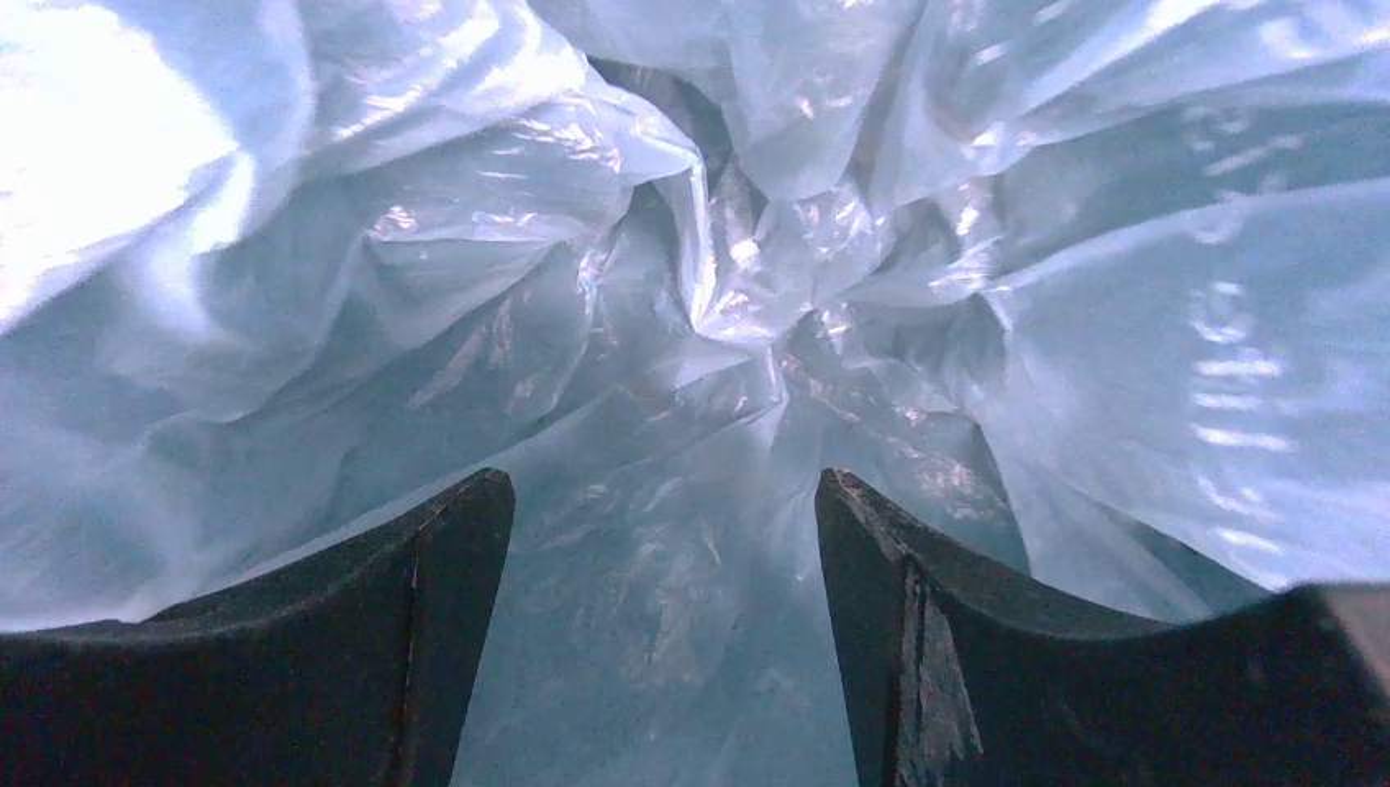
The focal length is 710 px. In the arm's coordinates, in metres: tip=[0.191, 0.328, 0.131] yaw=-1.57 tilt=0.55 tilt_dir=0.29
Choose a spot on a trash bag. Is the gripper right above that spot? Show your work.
Trash bag: pixel (738, 295)
Going straight down, the gripper lands at: (685, 428)
Offset right in the picture ≈ 0.011 m
Offset up in the picture ≈ 0.032 m
Picture right, in the arm's axes = (cos(yaw), sin(yaw)) = (cos(-1.57), sin(-1.57)) = (0.001, -1.000)
Picture up, in the arm's axes = (-sin(yaw), cos(yaw)) = (1.000, 0.001)
Move = offset right * picture right + offset up * picture up = 0.011 * (0.001, -1.000) + 0.032 * (1.000, 0.001) = (0.032, -0.011) m
Goal = tip + move = (0.191, 0.328) + (0.032, -0.011) = (0.223, 0.317) m
Length of the move = sqrt(0.032^2 + (-0.011)^2) = 0.034 m
Lined up (within 0.02 m)? 0.034 >= 0.02, so no
